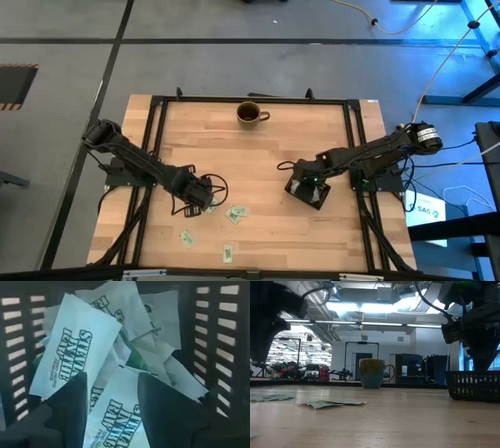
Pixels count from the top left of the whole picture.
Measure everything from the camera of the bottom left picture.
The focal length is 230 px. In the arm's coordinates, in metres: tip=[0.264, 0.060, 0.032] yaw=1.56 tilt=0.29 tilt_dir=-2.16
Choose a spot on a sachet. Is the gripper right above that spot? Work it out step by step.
Sachet: at (115, 422)
Where the gripper would land: (114, 379)
Error right in the image ≈ 0.001 m
Error up in the image ≈ -0.024 m
Image right, in the arm's axes = (cos(yaw), sin(yaw)) = (cos(1.56), sin(1.56)) = (0.011, 1.000)
Image up, in the arm's axes = (-sin(yaw), cos(yaw)) = (-1.000, 0.011)
Move = error right * image right + error up * image up = 0.001 * (0.011, 1.000) + (-0.024) * (-1.000, 0.011) = (0.024, 0.001) m
Target = tip + move = (0.264, 0.060) + (0.024, 0.001) = (0.288, 0.061) m
Length of the move = sqrt(0.024^2 + 0.001^2) = 0.024 m
Lined up (within 0.02 m)? 0.024 >= 0.02, so no
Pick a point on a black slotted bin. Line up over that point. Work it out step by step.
Black slotted bin: at (0, 323)
Where the gripper would land: (114, 379)
Error right in the image ≈ -0.054 m
Error up in the image ≈ 0.026 m
Image right, in the arm's axes = (cos(yaw), sin(yaw)) = (cos(1.56), sin(1.56)) = (0.011, 1.000)
Image up, in the arm's axes = (-sin(yaw), cos(yaw)) = (-1.000, 0.011)
Move = error right * image right + error up * image up = -0.054 * (0.011, 1.000) + 0.026 * (-1.000, 0.011) = (-0.027, -0.054) m
Target = tip + move = (0.264, 0.060) + (-0.027, -0.054) = (0.237, 0.006) m
Length of the move = sqrt((-0.027)^2 + (-0.054)^2) = 0.060 m
Lined up before the move (within 0.02 m)? 0.060 >= 0.02, so no
